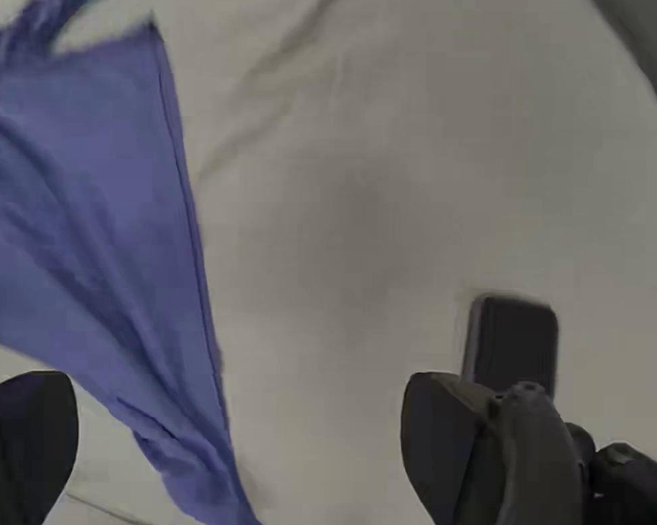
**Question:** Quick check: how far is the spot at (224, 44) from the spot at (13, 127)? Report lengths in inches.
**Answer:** Roughly 8.6 inches.

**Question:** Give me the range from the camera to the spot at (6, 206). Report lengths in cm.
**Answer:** Around 22.3 centimetres.

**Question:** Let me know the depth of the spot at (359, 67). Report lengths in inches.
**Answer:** Roughly 12.6 inches from the viewpoint.

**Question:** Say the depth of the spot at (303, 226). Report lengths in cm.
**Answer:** Its depth is about 26.5 centimetres.

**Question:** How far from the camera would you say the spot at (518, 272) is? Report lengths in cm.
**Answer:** About 28.2 centimetres.

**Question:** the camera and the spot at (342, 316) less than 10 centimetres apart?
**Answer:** no

